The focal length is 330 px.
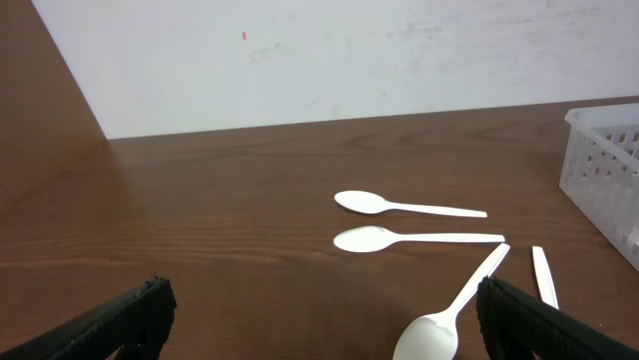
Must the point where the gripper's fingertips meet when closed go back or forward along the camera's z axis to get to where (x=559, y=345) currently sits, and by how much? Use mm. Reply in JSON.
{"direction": "back", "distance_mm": 33}

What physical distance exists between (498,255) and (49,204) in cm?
61.0

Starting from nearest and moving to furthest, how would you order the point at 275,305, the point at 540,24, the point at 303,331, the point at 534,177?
the point at 303,331
the point at 275,305
the point at 534,177
the point at 540,24

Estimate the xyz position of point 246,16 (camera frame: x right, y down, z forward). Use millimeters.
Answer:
(-121, -262, 514)

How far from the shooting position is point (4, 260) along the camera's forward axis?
388mm

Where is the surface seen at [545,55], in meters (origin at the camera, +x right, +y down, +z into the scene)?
(0.353, -0.197, 0.507)

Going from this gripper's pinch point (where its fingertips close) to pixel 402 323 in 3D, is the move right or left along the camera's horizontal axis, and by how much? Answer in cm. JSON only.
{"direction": "right", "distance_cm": 6.6}

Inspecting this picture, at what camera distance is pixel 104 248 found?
0.38 meters

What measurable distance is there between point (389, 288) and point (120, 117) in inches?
24.61

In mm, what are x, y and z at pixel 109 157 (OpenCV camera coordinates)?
(-399, -43, 603)

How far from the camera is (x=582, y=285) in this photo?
26.8 cm

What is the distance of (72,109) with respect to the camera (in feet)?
1.97

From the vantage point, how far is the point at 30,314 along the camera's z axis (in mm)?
314

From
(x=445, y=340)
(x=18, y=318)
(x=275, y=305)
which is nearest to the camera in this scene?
(x=445, y=340)

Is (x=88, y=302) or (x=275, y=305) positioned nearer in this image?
(x=275, y=305)

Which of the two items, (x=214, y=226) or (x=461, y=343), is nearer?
(x=461, y=343)

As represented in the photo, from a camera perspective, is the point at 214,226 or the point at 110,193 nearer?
the point at 214,226

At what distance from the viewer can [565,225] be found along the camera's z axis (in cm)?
32.4

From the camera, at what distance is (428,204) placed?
37.7 cm

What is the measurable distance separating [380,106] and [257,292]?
0.40m

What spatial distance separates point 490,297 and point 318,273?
0.782 feet

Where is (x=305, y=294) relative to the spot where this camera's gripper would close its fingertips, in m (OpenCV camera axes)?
(-0.014, 0.070, 0.199)

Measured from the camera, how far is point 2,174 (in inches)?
19.26

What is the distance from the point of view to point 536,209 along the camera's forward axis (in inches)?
13.68

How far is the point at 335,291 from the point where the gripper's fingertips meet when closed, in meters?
0.21

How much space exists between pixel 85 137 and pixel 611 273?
2.657 feet

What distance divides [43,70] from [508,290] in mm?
738
